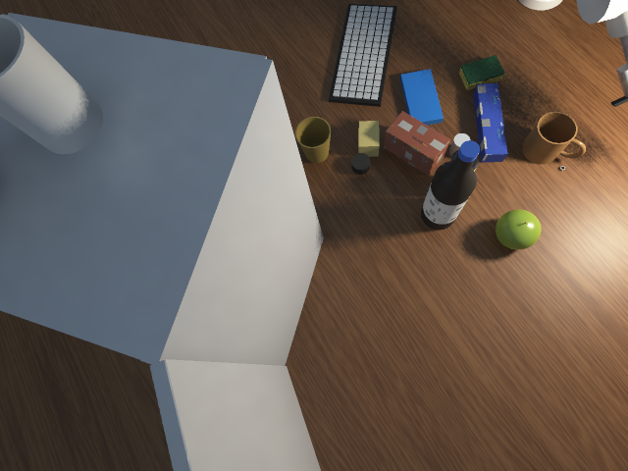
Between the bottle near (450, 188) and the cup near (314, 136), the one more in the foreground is the bottle.
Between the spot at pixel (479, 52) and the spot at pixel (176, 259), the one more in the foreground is the spot at pixel (176, 259).
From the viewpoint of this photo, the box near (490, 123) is nine hundred eighty-nine millimetres away.
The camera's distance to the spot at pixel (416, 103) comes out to one thousand forty-four millimetres.
